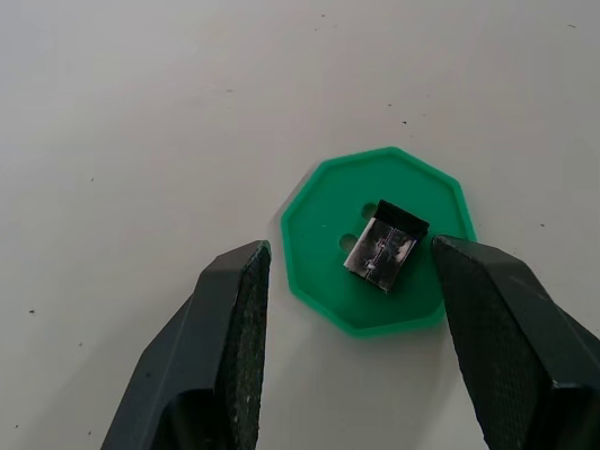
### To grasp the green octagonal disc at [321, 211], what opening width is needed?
Approx. 46 millimeters.

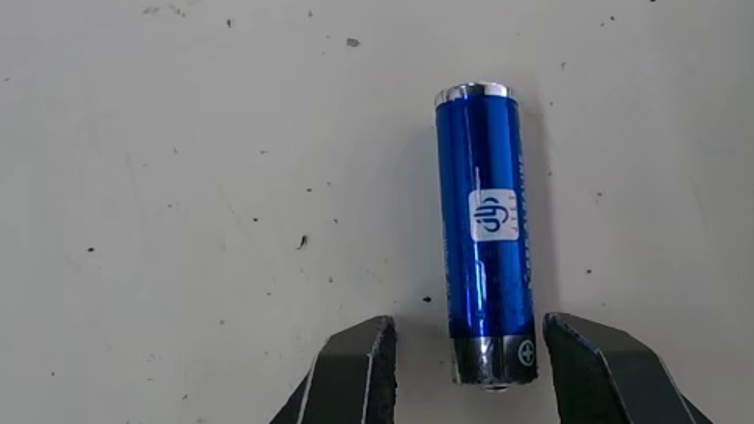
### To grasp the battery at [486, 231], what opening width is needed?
Approx. 13 millimeters.

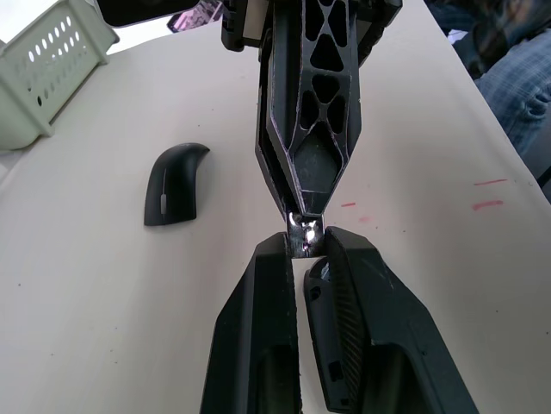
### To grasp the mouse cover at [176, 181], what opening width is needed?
Approx. 49 millimeters.

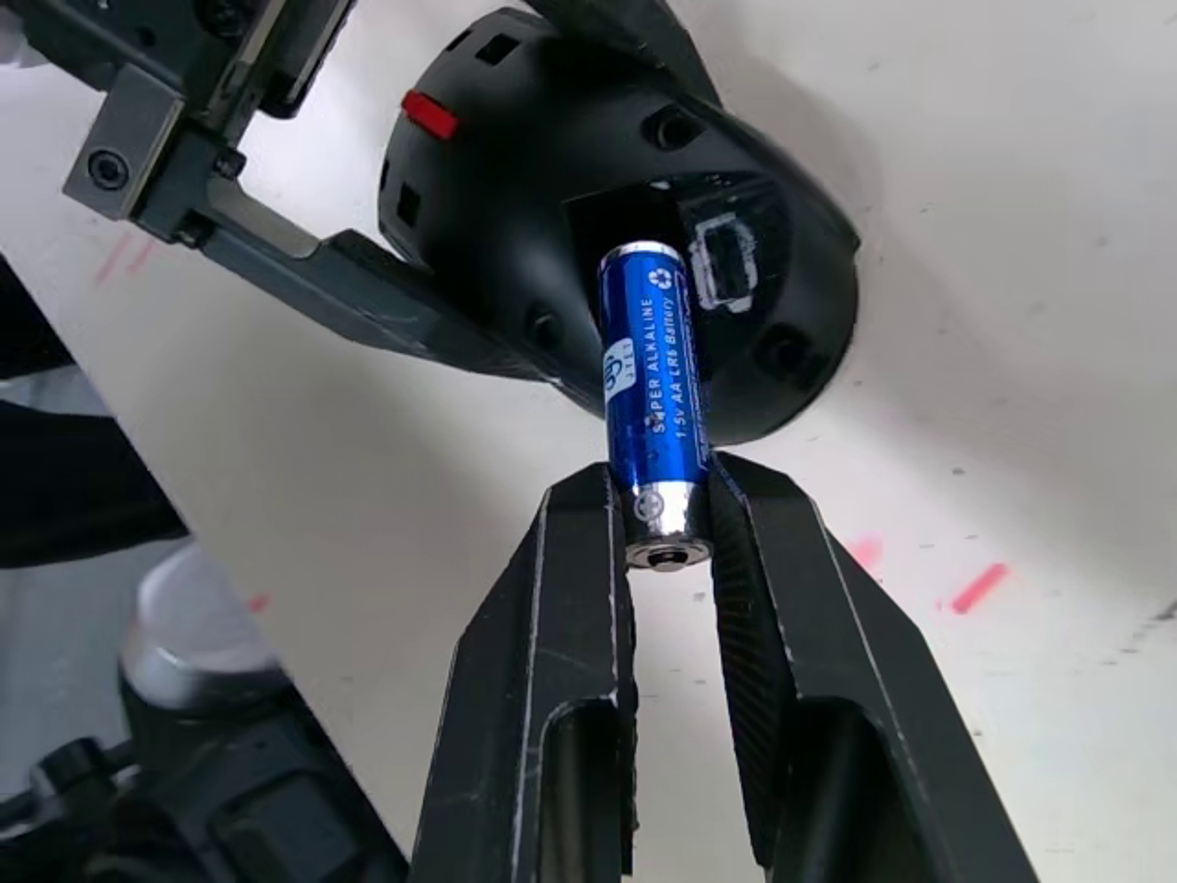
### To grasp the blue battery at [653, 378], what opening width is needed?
Approx. 14 millimeters.

